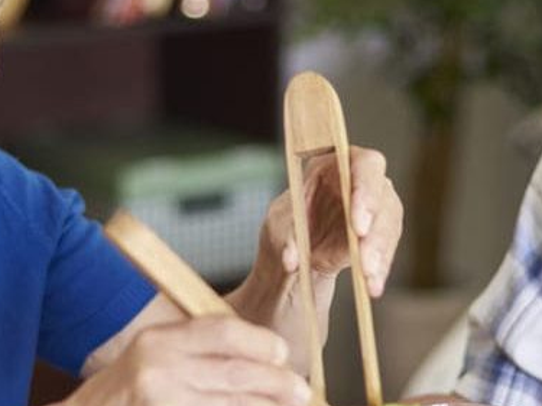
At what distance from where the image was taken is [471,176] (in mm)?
4663

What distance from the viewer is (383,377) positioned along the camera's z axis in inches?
168

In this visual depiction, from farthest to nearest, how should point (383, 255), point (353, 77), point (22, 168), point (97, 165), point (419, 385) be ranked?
point (353, 77)
point (97, 165)
point (419, 385)
point (22, 168)
point (383, 255)

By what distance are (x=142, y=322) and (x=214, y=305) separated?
25.8 inches

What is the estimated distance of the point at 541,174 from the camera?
2.09 m

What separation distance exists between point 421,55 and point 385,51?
11 centimetres

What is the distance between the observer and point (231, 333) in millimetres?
1308

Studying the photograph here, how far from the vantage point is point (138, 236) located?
1.25 meters

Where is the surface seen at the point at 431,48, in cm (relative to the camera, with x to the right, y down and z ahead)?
(38, -36, 449)

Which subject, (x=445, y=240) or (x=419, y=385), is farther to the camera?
(x=445, y=240)

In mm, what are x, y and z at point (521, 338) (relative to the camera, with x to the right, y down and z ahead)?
(268, 145, 2038)

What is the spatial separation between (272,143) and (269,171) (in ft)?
0.46

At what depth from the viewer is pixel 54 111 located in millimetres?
4186

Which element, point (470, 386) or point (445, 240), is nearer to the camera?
point (470, 386)

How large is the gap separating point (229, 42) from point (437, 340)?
83 centimetres

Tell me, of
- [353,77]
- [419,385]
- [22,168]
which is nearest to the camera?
[22,168]

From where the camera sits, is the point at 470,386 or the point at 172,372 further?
the point at 470,386

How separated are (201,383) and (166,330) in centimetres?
4

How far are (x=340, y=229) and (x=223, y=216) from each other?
7.13 feet

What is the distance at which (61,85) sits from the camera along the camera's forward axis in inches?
165

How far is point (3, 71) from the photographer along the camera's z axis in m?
4.08

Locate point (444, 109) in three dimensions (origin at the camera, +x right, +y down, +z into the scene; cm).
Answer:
(38, -21, 419)

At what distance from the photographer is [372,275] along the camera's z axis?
159cm
